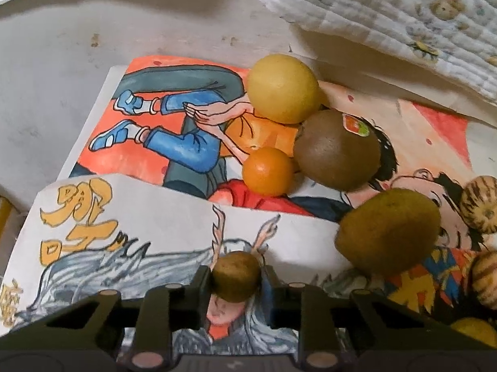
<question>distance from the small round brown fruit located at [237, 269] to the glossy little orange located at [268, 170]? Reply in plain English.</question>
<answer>A straight line from the small round brown fruit located at [237, 269] to the glossy little orange located at [268, 170] would be 3.0 inches long.</answer>
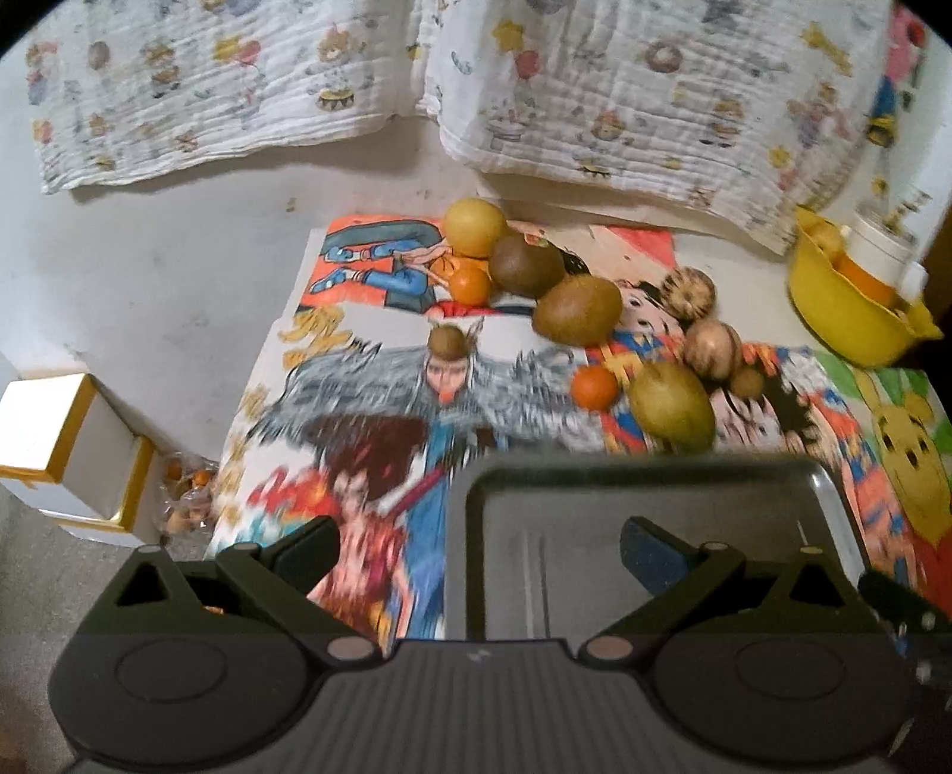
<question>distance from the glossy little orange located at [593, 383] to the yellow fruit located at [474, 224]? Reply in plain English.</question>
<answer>A straight line from the glossy little orange located at [593, 383] to the yellow fruit located at [474, 224] would be 7.5 inches long.</answer>
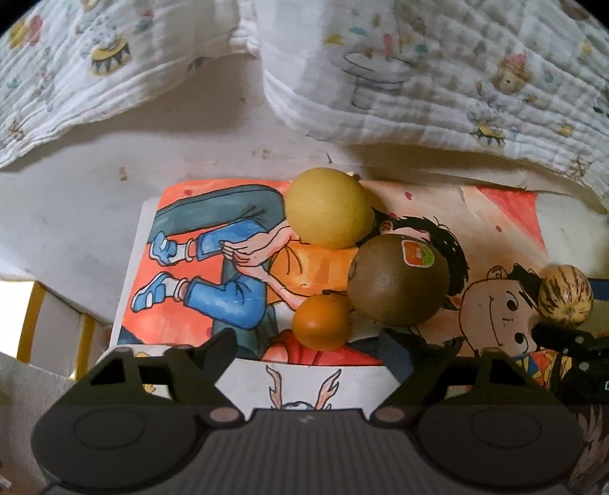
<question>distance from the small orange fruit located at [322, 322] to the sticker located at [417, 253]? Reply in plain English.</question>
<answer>A straight line from the small orange fruit located at [322, 322] to the sticker located at [417, 253] would be 2.6 inches long.</answer>
